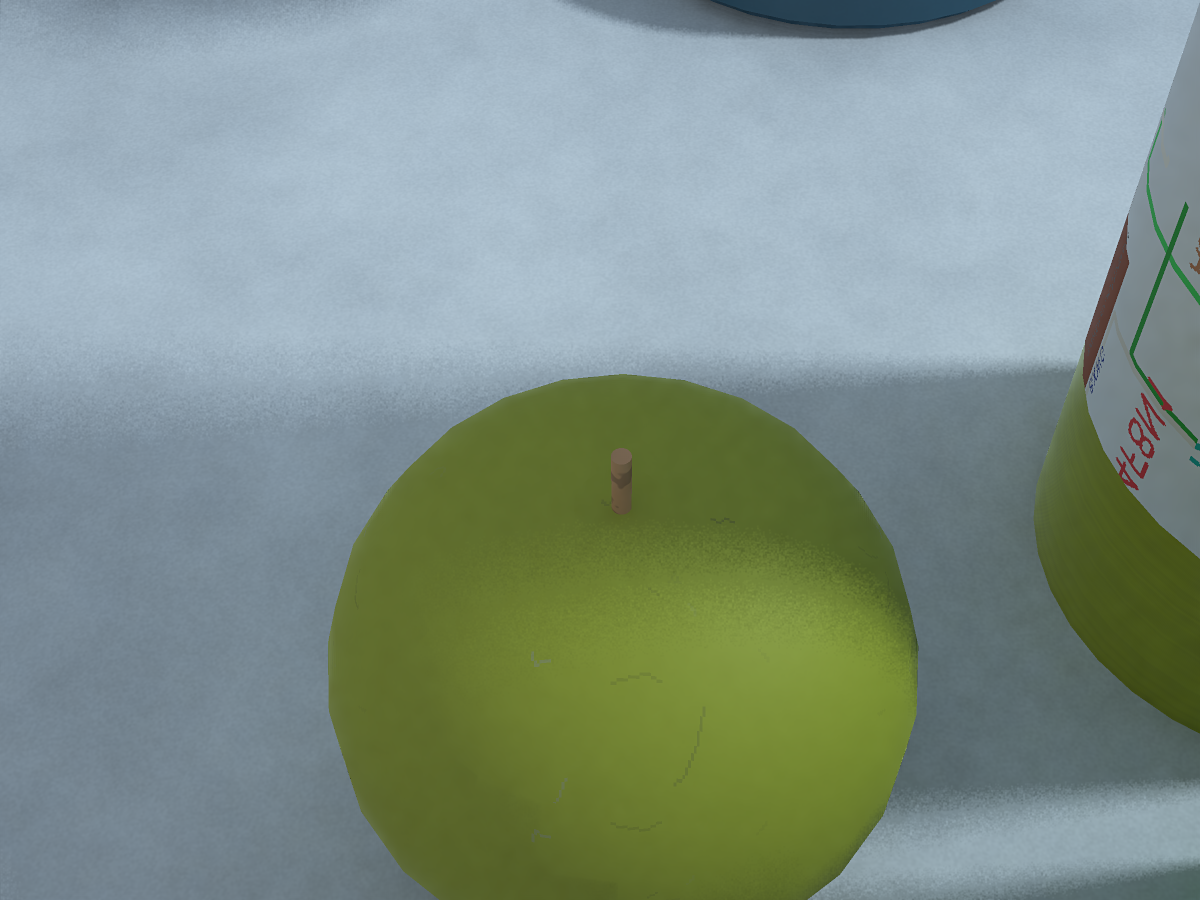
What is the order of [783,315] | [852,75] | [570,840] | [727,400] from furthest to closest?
[852,75] > [783,315] > [727,400] > [570,840]

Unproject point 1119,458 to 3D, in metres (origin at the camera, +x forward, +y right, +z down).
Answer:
(0.245, 0.080, 0.001)

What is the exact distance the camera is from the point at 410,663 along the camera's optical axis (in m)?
0.198

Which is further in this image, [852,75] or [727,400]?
[852,75]

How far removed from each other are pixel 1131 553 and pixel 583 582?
0.103m

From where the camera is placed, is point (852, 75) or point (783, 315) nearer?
point (783, 315)

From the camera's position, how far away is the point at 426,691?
0.196 metres

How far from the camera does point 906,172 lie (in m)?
0.347

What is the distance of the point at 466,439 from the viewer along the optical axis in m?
0.215

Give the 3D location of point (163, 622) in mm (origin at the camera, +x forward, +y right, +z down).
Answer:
(279, -76, 30)

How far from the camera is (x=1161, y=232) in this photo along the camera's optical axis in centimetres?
22.0

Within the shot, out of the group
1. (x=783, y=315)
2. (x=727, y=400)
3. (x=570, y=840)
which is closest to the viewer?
(x=570, y=840)

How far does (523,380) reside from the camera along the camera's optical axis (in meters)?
0.312

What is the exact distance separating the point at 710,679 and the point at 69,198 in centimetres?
21.7

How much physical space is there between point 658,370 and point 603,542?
0.398 ft

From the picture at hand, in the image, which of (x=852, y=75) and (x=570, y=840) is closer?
(x=570, y=840)

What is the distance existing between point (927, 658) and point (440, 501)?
10.5 centimetres

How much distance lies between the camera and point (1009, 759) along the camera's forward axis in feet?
0.856

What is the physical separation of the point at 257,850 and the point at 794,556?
0.107 metres

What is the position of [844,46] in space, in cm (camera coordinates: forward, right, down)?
(37.3, 5.7, -9.4)

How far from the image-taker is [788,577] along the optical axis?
19.7cm

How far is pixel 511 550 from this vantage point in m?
0.197

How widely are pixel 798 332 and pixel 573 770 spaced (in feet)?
0.491
